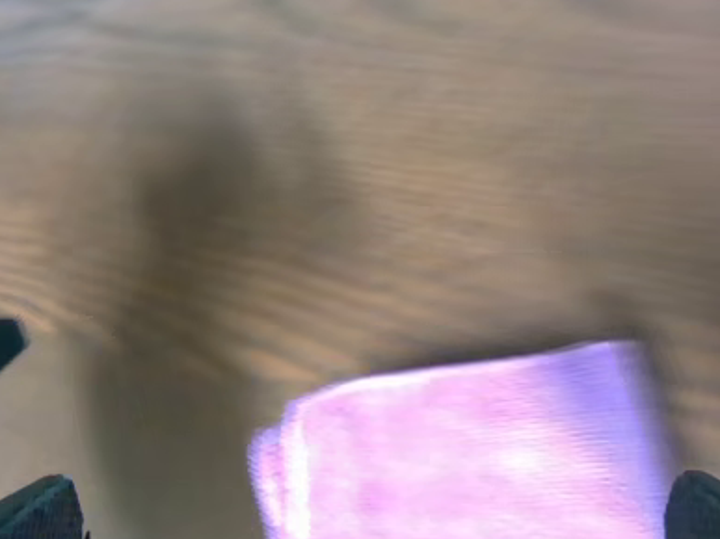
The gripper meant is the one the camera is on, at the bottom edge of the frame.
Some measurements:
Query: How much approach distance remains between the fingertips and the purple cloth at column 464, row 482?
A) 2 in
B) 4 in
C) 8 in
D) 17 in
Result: B
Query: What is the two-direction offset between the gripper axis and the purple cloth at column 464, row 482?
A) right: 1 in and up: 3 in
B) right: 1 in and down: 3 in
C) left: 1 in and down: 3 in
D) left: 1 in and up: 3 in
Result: B
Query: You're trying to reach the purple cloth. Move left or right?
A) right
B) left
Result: A
